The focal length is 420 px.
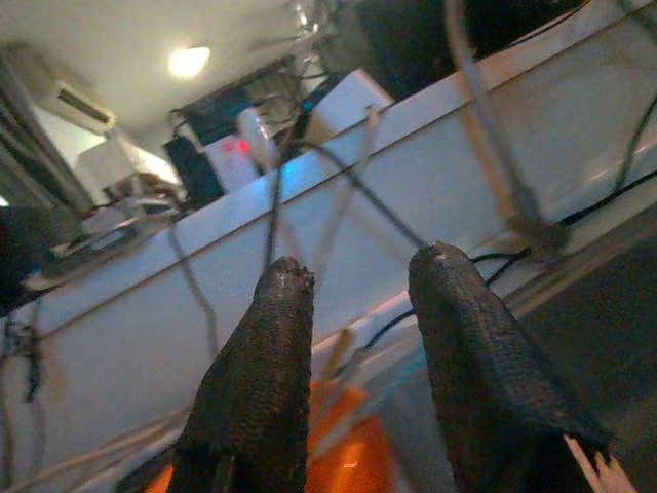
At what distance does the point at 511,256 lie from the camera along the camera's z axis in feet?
1.60

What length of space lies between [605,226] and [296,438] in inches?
20.97

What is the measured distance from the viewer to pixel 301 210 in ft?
1.51

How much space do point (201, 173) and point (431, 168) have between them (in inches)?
10.49

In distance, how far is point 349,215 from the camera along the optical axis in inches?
18.42

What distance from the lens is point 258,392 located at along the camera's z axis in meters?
0.06

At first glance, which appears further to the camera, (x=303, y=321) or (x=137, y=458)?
(x=137, y=458)

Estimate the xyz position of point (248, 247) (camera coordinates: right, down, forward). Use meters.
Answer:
(-0.089, -0.005, 0.450)

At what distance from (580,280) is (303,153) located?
1.058 feet

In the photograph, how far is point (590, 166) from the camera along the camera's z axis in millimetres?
522

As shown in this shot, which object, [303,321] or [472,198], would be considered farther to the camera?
[472,198]

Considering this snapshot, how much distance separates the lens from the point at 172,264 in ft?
1.40

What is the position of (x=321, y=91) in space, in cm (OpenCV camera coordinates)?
(-0.9, -16.6, 42.5)

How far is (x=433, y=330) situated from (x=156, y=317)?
1.360 ft

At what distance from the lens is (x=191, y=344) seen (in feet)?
1.46

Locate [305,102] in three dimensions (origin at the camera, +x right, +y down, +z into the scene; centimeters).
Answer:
(-2.7, -16.0, 44.0)

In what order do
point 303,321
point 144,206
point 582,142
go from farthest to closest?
point 582,142, point 144,206, point 303,321

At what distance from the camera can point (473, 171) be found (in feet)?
1.56

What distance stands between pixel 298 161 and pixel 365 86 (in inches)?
4.05

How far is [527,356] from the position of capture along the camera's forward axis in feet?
0.20

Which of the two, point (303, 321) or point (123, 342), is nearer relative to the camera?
point (303, 321)

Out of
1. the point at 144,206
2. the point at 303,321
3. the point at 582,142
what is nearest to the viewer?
the point at 303,321

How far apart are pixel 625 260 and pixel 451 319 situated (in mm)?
464
